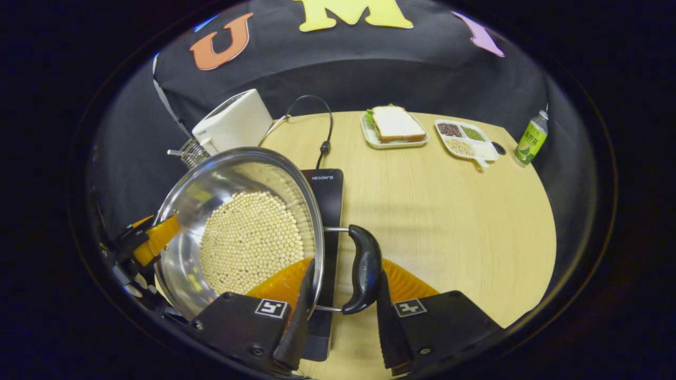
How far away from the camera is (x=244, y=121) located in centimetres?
34.6

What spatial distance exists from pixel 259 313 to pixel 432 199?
0.299 m

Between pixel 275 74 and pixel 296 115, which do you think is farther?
pixel 296 115

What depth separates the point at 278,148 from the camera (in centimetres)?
41.6

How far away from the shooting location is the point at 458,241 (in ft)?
0.704

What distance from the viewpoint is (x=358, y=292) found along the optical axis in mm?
94

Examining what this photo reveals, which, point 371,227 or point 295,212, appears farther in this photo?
point 371,227

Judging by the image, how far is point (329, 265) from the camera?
0.184 m

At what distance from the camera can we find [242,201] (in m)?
0.234

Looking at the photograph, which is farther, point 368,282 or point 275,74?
point 275,74

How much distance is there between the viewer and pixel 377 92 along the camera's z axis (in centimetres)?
48.0

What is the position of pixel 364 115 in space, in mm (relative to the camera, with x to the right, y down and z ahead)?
(66, -231, 393)

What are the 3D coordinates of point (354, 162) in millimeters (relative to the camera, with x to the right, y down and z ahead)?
(31, -74, 345)

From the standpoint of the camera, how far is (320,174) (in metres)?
0.260

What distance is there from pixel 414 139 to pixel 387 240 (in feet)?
0.831

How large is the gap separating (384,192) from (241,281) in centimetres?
27.6

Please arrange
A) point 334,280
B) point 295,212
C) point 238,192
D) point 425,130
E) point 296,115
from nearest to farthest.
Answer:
point 334,280 → point 295,212 → point 238,192 → point 425,130 → point 296,115

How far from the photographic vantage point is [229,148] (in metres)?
0.330

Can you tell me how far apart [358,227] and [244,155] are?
7.12 inches

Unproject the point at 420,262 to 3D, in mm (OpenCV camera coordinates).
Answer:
(119, 114, 212)

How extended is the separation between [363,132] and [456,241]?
0.323 metres

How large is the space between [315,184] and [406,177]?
0.567 ft

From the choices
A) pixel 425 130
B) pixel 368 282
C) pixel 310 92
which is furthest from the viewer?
pixel 310 92
